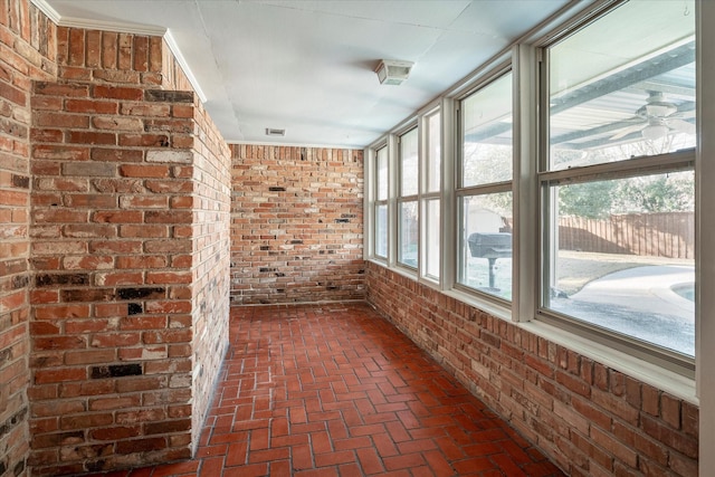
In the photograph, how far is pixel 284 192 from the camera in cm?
569

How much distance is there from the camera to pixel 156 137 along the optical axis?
2018mm

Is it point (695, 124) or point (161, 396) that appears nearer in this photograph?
point (695, 124)

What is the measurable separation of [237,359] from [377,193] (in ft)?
10.7

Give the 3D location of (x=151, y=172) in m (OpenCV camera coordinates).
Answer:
(-1.11, -0.35, 2.01)

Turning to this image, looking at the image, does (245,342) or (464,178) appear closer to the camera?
(464,178)

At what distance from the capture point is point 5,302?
173 cm

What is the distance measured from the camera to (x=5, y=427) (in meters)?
1.73

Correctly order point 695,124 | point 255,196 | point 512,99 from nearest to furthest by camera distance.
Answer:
point 695,124 < point 512,99 < point 255,196

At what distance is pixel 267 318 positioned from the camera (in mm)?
4891

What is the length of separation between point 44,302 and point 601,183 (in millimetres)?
2918

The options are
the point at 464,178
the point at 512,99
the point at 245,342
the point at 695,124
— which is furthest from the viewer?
the point at 245,342

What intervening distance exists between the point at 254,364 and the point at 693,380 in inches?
119

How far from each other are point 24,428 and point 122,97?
1749mm

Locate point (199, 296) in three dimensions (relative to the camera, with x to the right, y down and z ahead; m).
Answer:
(-0.97, 0.36, 2.30)

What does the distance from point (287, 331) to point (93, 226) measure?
8.97ft

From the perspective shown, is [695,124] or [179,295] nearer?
[695,124]

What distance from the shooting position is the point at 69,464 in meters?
1.94

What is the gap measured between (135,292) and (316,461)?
4.42ft

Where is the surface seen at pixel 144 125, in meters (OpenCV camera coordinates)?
(-1.14, -0.61, 2.01)

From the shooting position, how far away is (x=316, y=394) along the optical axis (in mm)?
2824

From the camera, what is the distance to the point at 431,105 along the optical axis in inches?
142

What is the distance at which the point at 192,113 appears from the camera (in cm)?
204
